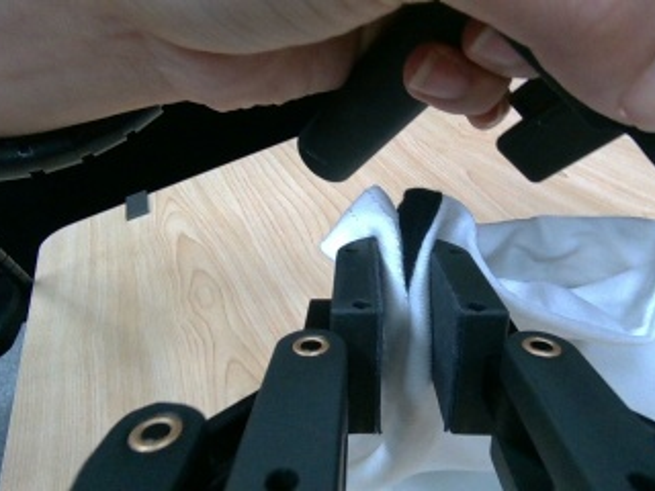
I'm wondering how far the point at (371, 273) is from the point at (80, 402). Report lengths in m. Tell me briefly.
Approximately 0.237 meters.
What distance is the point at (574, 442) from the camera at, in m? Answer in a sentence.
It's about 0.061 meters away.
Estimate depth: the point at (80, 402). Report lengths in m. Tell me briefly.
Estimated at 0.267 meters.
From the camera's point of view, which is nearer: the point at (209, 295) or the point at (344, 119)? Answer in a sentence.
I'd say the point at (344, 119).
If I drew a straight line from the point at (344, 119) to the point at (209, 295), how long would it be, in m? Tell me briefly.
Close to 0.223 meters.
